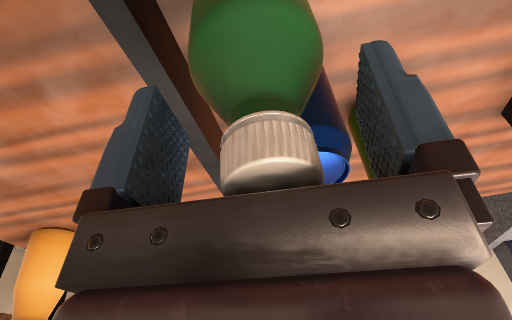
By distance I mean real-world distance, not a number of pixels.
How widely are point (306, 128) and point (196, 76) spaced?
0.162 ft

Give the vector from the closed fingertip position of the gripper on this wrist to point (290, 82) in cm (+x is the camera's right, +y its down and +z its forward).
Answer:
(0.9, 0.2, -3.6)

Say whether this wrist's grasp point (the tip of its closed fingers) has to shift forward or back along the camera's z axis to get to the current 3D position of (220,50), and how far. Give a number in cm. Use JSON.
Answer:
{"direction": "back", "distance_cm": 3.3}

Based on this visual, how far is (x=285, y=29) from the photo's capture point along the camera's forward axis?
94mm

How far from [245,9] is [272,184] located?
2.32 inches

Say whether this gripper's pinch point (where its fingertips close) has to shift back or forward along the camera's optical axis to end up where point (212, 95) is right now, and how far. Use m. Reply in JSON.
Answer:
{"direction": "back", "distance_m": 0.027}

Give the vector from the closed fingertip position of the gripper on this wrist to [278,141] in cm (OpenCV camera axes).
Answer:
(0.4, 2.2, -5.4)

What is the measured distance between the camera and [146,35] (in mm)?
178

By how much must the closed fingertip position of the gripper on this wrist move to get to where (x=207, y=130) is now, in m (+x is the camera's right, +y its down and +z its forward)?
(-0.048, -0.001, 0.139)

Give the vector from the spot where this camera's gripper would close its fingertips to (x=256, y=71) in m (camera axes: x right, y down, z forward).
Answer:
(-0.002, -0.001, -0.038)

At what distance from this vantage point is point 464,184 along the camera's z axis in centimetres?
6.7

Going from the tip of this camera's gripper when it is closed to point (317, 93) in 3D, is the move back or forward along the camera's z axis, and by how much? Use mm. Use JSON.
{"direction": "forward", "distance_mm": 61}

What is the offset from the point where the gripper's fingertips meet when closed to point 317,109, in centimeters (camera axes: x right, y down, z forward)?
(3.7, -0.5, 5.1)

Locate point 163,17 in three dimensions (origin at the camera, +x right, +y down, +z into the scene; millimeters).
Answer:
(-70, -108, 214)

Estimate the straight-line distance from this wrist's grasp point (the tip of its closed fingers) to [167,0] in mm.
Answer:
136

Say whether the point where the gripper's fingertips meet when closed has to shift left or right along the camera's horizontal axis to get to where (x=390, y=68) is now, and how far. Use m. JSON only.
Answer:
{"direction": "right", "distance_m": 0.042}

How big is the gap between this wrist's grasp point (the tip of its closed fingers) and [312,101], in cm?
6.6

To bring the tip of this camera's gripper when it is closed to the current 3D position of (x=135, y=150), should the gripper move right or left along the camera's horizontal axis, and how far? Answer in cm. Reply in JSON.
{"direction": "left", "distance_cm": 4.5}

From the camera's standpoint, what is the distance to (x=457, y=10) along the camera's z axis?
231 mm

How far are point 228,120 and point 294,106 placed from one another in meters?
0.023
